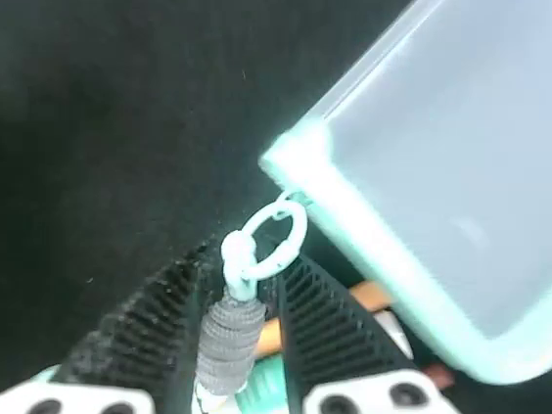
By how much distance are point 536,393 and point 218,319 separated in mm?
157

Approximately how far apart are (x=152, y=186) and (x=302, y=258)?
8.8 centimetres

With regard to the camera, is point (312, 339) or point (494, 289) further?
point (494, 289)

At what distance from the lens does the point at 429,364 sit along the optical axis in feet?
0.649

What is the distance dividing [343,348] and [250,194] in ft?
0.332

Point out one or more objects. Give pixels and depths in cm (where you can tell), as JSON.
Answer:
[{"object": "pale ring", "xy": [275, 237]}, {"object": "pouch", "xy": [449, 189], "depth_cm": 18.7}]

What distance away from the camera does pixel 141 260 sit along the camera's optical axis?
0.617 feet

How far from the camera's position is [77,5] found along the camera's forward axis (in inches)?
6.77

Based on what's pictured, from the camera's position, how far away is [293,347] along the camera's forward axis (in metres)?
0.093

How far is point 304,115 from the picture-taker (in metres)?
0.181

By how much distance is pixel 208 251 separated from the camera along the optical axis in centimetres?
12.8

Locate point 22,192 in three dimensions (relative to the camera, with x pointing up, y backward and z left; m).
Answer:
(0.006, -0.183, 0.105)

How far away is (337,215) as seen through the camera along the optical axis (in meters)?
0.184

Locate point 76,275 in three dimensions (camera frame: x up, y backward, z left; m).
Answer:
(-0.029, -0.189, 0.085)

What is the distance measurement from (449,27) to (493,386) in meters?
0.153

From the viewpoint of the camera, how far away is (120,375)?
0.276 ft

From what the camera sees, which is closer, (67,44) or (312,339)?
(312,339)
